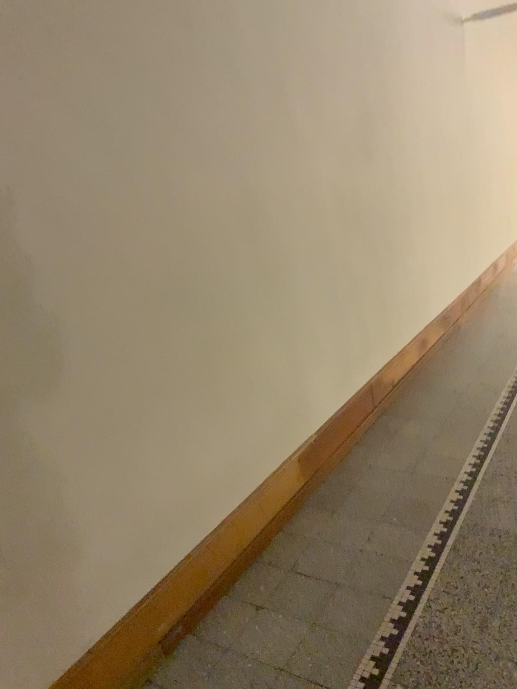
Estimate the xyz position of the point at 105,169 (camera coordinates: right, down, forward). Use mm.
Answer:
(-434, -477, 1626)

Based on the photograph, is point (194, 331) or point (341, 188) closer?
point (194, 331)

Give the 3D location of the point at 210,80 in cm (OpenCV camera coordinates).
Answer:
(-17, -91, 202)

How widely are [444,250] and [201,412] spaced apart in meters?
3.13

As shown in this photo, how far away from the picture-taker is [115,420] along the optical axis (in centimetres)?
168

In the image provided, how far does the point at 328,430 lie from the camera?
2.81m

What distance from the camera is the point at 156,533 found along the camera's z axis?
184 centimetres

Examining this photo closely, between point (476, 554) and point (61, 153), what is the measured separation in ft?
6.25

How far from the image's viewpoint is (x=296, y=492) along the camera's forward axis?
254cm

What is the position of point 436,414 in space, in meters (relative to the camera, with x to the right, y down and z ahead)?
(1.01, 0.44, 3.22)

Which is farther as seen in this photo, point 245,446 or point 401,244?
point 401,244

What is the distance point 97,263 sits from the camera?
1608 mm

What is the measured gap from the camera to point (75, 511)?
1560 millimetres

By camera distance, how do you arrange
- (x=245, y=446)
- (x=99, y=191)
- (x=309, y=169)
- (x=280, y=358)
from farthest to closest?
(x=309, y=169) > (x=280, y=358) > (x=245, y=446) > (x=99, y=191)

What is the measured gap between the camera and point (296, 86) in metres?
2.53

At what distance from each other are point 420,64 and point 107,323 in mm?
3382

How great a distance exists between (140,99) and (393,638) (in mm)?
1820

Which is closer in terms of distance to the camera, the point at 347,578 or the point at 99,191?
the point at 99,191

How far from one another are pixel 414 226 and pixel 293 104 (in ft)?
5.48

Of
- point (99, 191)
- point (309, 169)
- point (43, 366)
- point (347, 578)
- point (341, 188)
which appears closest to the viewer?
point (43, 366)

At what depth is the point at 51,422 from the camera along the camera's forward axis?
1.49m

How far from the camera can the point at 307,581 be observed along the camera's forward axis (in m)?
2.06

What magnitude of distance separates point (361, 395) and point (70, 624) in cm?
199
